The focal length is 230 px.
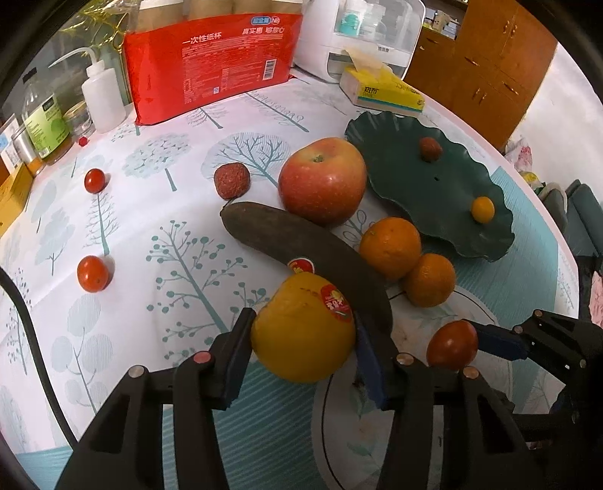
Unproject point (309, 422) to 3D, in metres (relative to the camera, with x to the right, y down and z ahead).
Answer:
(0.005, 0.101, 0.114)

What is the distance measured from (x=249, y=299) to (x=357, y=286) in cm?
7.0

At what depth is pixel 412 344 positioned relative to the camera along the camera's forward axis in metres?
0.146

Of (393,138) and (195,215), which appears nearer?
(195,215)

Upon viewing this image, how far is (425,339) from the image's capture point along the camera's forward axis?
14.8 cm

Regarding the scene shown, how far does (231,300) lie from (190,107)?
0.961ft

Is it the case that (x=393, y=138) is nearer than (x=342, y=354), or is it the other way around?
(x=342, y=354)

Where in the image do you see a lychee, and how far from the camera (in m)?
(232, 180), 0.169 m

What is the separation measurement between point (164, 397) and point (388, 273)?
0.140 m

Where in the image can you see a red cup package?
(213, 57)

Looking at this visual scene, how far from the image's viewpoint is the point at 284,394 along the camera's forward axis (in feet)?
0.399

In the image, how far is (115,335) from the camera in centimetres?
11.8

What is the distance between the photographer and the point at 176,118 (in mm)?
254

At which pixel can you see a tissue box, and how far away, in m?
(383, 92), 0.296 m

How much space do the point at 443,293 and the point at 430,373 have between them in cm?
9.2

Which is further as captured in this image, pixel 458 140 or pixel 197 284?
pixel 458 140

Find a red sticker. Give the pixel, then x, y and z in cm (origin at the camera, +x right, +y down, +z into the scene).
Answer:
[337, 303], at (1.7, 2.2, 10.4)

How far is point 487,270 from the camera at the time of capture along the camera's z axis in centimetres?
19.0

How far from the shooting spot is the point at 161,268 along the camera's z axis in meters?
0.149

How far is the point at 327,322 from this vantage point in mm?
96

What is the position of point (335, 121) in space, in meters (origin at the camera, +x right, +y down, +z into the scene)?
(0.048, -0.187, 0.281)
